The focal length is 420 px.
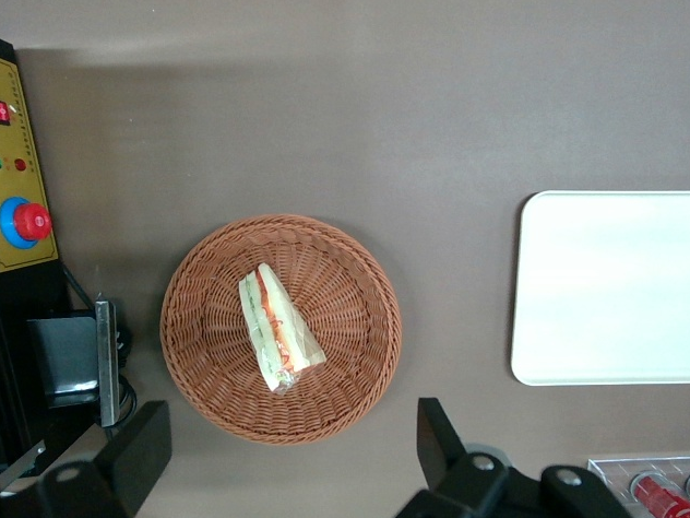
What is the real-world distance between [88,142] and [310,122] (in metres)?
0.276

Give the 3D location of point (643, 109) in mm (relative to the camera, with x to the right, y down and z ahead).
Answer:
(376, -188, 529)

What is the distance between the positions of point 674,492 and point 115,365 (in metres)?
0.770

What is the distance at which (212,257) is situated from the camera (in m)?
0.512

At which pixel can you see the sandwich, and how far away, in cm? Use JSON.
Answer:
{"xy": [277, 328], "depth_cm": 47.0}

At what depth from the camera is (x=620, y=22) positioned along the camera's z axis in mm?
512

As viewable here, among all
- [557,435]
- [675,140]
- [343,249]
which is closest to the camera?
[343,249]

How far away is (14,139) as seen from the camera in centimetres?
47.6

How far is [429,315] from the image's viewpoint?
569mm

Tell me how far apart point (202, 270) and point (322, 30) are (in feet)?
1.064

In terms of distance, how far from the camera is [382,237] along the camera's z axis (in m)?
0.551

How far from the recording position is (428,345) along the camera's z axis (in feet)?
1.891

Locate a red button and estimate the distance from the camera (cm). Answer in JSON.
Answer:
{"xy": [35, 223], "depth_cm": 48.1}

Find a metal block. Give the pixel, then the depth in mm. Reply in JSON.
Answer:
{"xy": [73, 356], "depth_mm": 496}

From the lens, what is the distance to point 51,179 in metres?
0.532

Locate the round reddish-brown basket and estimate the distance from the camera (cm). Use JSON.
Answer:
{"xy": [203, 367], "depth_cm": 55.1}

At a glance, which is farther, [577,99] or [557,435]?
[557,435]

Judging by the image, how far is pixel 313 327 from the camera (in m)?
0.553

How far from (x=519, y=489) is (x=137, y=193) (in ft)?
1.805

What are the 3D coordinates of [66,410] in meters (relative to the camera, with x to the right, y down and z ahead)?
(-0.336, 0.183, 0.508)

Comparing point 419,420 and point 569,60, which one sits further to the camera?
point 569,60

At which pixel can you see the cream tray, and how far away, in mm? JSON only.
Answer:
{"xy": [609, 285], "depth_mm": 563}
